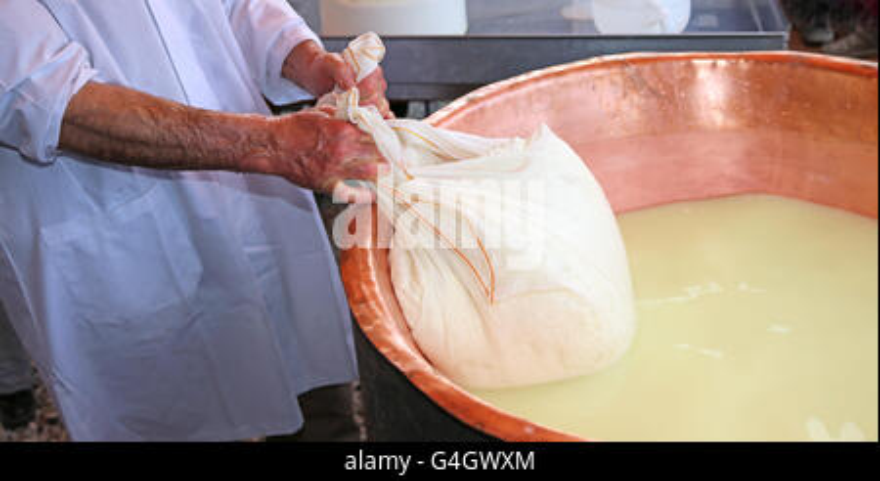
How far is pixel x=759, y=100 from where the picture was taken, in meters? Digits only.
1.93
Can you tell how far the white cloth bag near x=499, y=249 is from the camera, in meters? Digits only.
1.55
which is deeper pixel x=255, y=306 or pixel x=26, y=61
pixel x=255, y=306
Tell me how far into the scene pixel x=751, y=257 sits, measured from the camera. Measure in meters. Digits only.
1.84
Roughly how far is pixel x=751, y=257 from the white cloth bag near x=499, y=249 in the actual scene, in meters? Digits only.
0.48
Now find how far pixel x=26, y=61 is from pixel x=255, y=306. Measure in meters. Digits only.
0.60
